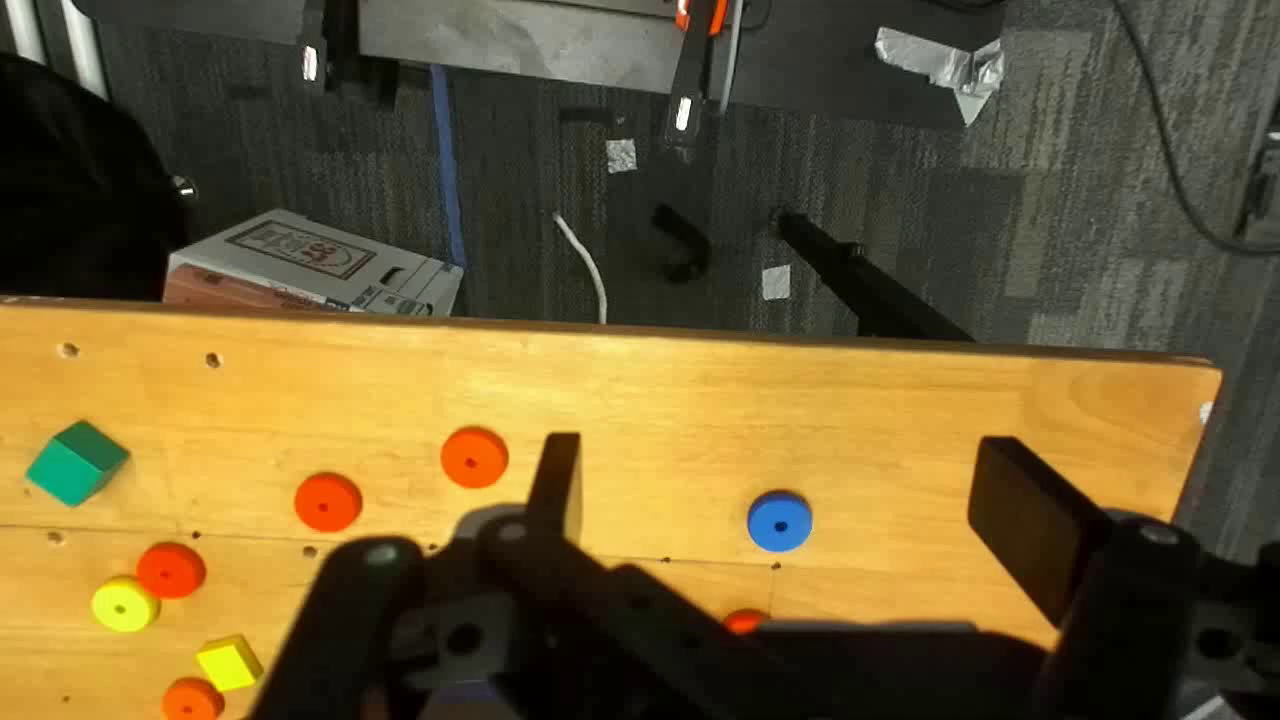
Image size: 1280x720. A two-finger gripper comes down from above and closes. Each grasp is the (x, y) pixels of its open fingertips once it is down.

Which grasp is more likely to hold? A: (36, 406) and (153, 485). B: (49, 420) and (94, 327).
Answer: A

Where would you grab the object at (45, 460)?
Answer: [[44, 429], [130, 486]]

